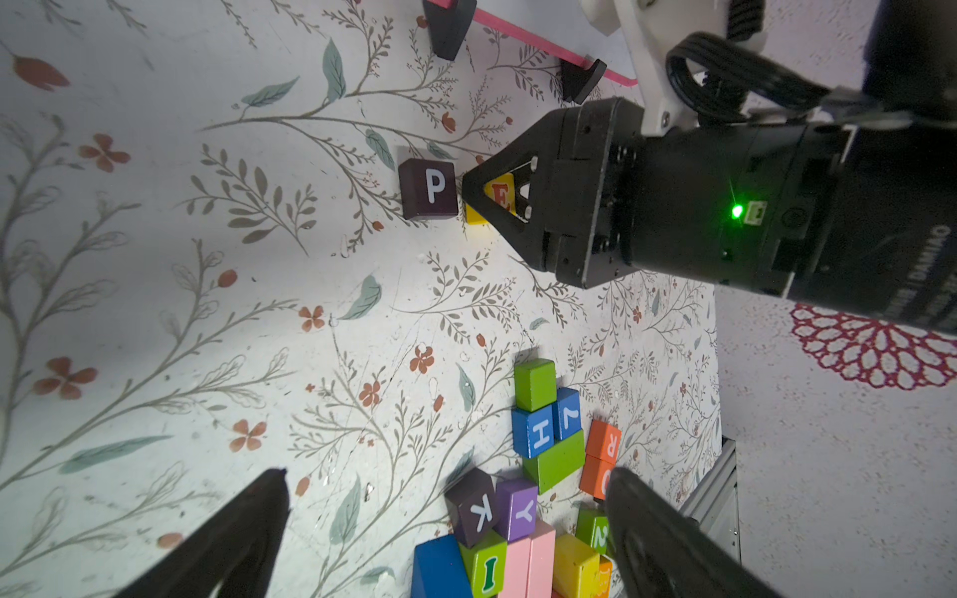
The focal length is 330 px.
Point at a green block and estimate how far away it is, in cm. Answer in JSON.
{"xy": [536, 384], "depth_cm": 24.6}
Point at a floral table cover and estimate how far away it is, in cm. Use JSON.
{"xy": [240, 325], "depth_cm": 15.0}
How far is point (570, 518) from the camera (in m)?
0.297
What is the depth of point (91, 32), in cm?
12.3
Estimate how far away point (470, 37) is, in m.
0.232
